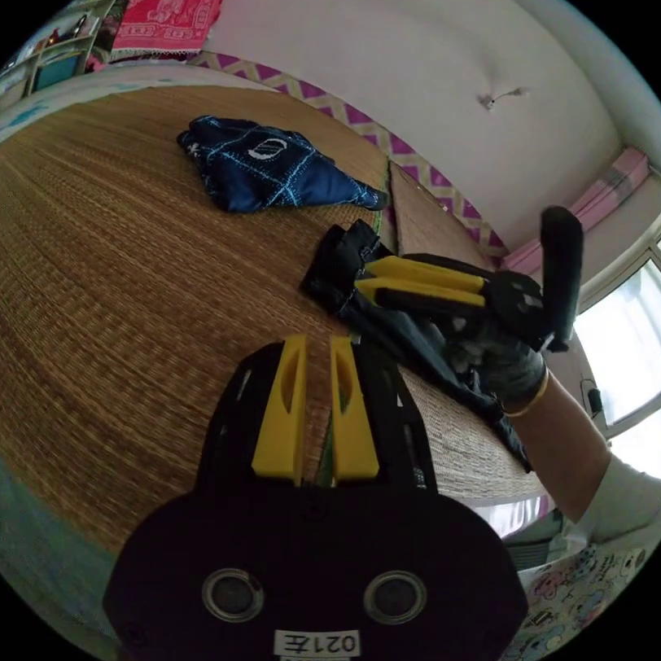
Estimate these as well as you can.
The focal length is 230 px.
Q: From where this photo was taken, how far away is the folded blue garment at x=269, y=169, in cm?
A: Approx. 31.9 cm
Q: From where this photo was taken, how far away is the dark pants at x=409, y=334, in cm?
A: Approx. 40.9 cm
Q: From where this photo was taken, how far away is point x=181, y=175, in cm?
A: Approx. 29.6 cm
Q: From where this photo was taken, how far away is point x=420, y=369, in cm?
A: Approx. 39.6 cm
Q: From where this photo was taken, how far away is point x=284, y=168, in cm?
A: Approx. 32.7 cm
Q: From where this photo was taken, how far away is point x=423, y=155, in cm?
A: Approx. 174.5 cm
